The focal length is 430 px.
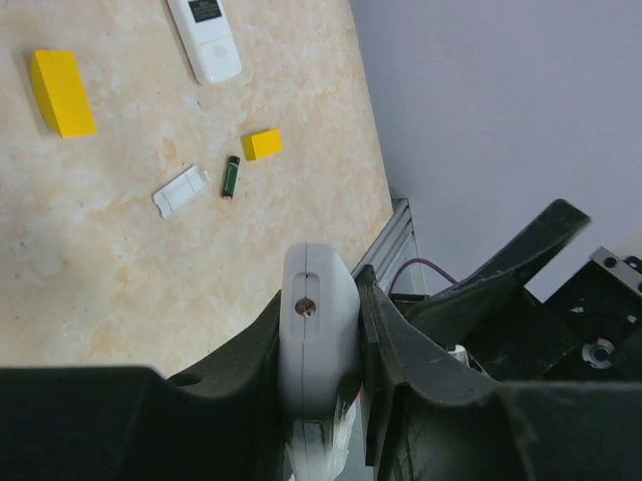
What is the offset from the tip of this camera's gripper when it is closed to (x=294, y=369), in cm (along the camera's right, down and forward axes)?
(-1.0, 1.0, -4.9)

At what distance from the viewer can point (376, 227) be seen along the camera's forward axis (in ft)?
2.438

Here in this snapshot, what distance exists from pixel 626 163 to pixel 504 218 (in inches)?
8.07

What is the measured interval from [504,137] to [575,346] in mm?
561

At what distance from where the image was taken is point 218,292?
42.1cm

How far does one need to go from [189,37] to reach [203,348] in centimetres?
27.5

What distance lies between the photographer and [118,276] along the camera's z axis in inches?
13.05

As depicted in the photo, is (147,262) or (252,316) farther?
(252,316)

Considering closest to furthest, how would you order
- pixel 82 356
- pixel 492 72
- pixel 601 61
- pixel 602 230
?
pixel 82 356, pixel 601 61, pixel 492 72, pixel 602 230

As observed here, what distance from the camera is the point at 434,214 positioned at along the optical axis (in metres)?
0.840

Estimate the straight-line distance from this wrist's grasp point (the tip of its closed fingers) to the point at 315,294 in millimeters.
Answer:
41

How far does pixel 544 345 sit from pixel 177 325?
287 millimetres

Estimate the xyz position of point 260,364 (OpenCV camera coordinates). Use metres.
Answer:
(-0.012, 0.024, 0.085)

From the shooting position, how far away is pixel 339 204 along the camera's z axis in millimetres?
628

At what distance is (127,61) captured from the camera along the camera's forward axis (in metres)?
0.336

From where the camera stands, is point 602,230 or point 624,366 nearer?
point 624,366

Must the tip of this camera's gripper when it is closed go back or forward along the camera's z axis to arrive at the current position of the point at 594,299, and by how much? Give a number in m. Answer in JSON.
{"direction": "forward", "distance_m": 0.085}

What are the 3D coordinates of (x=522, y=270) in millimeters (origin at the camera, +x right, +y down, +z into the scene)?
(105, 15, 223)

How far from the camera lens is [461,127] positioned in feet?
2.391

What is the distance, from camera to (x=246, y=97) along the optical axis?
453 millimetres

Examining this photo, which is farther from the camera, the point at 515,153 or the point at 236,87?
the point at 515,153

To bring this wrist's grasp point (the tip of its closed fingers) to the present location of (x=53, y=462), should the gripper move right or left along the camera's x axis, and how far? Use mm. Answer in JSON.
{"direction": "left", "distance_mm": 22}

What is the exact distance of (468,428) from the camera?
0.149 feet

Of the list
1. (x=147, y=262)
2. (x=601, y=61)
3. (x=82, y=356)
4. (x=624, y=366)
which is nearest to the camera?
(x=624, y=366)

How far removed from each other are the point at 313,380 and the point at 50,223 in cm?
26.3

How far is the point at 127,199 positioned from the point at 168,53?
0.132 m

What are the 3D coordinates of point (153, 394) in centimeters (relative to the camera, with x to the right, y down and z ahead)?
(-1.3, 1.2, 3.4)
